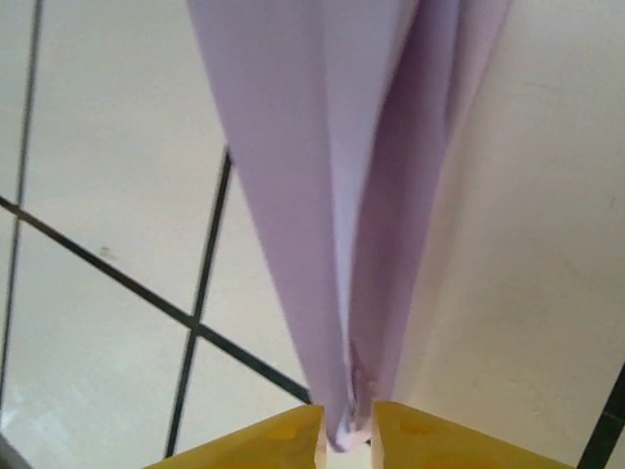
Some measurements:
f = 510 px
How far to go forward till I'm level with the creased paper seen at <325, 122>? 4.5 centimeters.
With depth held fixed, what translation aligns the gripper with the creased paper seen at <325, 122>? Left by 0.5 centimeters, up by 4.6 centimeters.
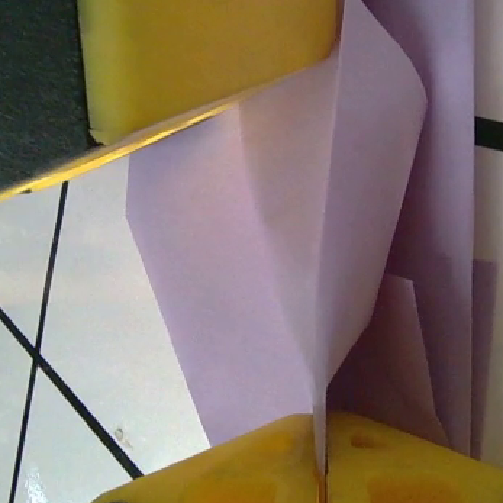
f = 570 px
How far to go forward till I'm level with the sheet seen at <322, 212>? 2.2 centimeters.
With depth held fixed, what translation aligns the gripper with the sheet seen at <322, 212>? Right by 0.1 centimeters, up by 3.1 centimeters.
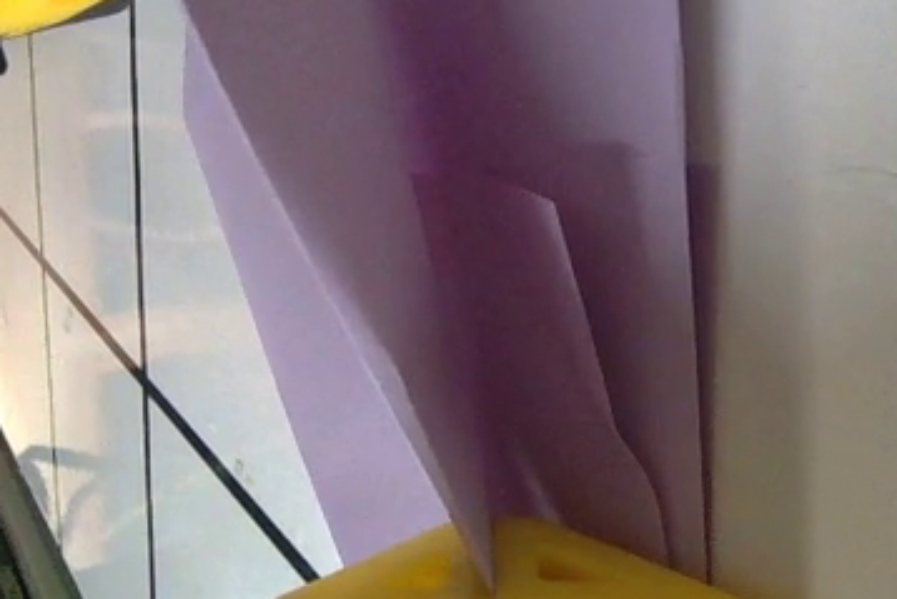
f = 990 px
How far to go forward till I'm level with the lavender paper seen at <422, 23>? 2.6 centimeters.
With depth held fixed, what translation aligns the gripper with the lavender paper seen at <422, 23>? Left by 0.7 centimeters, up by 4.5 centimeters.
